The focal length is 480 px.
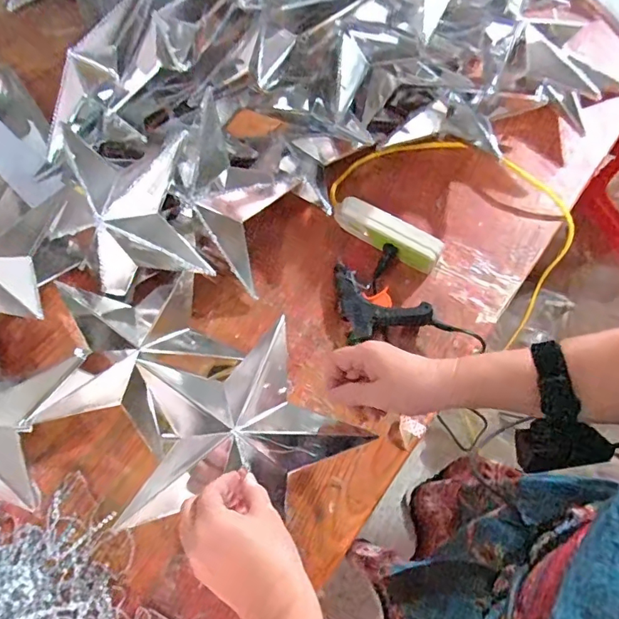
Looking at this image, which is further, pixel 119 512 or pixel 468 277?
pixel 468 277

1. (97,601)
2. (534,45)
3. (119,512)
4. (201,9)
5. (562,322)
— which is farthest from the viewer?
(562,322)

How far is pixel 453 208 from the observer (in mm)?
682

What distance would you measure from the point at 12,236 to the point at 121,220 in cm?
14.0

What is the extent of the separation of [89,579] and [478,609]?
369mm

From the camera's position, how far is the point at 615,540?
0.707 feet

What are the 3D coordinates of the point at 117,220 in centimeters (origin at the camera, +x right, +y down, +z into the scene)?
(-22.2, -10.2, 55.5)

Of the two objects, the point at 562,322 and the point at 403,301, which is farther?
the point at 562,322

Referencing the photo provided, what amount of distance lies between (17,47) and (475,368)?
926 mm

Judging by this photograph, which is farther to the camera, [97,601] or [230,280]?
[230,280]

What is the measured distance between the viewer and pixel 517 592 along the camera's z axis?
0.296 metres

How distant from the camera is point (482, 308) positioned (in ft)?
1.997

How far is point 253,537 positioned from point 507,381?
9.19 inches

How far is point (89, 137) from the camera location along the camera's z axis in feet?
2.209

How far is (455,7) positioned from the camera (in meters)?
0.597

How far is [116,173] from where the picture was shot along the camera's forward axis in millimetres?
595

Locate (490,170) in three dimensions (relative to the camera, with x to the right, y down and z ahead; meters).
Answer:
(0.267, -0.206, 0.711)

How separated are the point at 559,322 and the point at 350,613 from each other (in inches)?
33.03

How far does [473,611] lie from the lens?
0.355 metres

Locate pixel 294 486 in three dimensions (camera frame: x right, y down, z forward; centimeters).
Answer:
(-1.7, 19.3, 52.3)

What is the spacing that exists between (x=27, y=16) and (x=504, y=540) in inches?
44.55

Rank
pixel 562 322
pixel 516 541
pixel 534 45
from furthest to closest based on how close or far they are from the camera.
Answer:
pixel 562 322, pixel 534 45, pixel 516 541

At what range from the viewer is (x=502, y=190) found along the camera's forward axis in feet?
2.279
